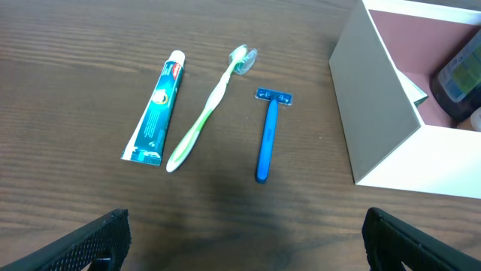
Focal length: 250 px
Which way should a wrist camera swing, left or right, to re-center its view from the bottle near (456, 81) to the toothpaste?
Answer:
left
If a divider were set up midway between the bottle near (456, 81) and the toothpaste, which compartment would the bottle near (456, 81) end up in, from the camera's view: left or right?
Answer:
right
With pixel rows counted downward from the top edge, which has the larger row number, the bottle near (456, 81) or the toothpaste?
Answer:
the toothpaste
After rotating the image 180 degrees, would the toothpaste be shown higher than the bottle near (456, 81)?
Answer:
yes
